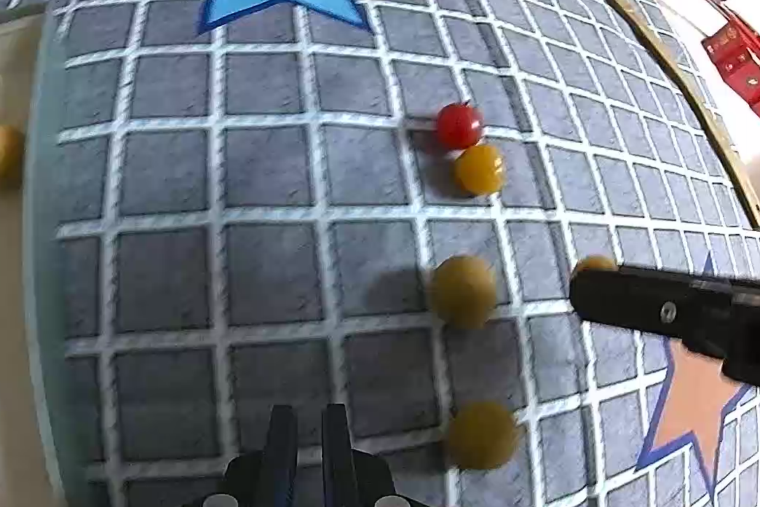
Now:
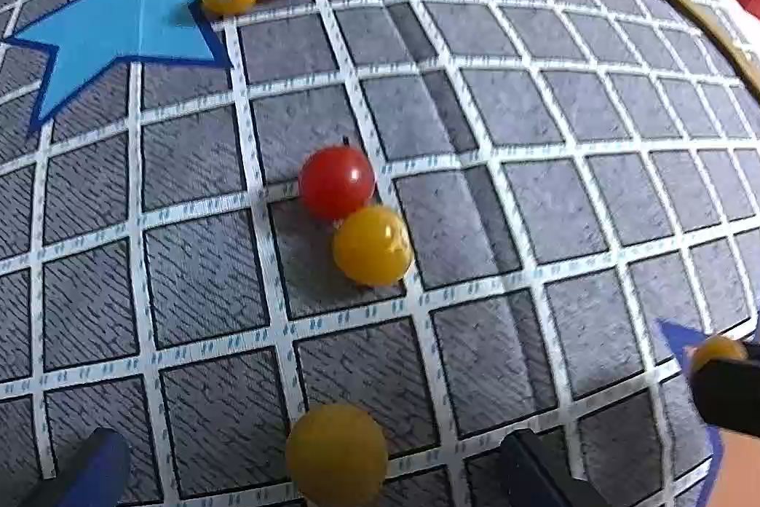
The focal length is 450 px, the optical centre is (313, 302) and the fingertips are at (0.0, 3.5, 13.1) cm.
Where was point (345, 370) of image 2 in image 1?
[456, 243]
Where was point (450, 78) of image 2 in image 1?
[517, 83]
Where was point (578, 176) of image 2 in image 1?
[588, 165]
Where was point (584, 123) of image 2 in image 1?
[595, 134]
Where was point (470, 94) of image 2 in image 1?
[529, 97]
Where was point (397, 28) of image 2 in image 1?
[484, 40]
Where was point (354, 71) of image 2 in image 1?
[458, 62]
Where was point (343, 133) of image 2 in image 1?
[454, 99]
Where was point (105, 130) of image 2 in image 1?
[278, 46]
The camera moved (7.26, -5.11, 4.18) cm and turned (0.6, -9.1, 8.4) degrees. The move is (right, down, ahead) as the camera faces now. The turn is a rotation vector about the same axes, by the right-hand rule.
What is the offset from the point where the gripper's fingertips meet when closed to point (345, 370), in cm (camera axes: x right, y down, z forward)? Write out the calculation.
In image 1: (456, 243)
Lens distortion: small
Without the rotation = (456, 243) rotated by (-0.6, 9.1, -8.4) degrees = (528, 217)
Shift in x = 528 − 345 = 183 px
Pixels from centre = 528 − 313 = 215 px
Depth = (focal length × move right − pixels from centre × move ahead) / shift = (450 × 7.26 − 215 × 4.18) / 183 = (3267 − 898.7) / 183 = 2368.3 / 183 = 12.9 cm
Right of the camera = (x − centre x) × depth / focal length = (345 − 313) × 12.9 / 450 = 0.9 cm
Down from the camera = (y − centre y) × depth / focal length = (370 − 302) × 12.9 / 450 = 1.9 cm
From the fingertips = (right, down, depth) − fingertips = (0.9, 1.9, 12.9) − (0.0, 3.5, 13.1) = (0.9, -1.6, -0.2) cm
Between the fingers? maybe
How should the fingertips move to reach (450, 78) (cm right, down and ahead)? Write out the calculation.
In image 1: (517, 83)
Lens distortion: too large to triangulate
Depth by eye ≈ 14.7 cm
Right of the camera ≈ 5.1 cm
Down from the camera ≈ -8.3 cm
From the fingertips = (right, down, depth) − fingertips = (5.1, -8.3, 14.7) − (0.0, 3.5, 13.1) = (5.1, -11.8, 1.6) cm
Between the fingers? no
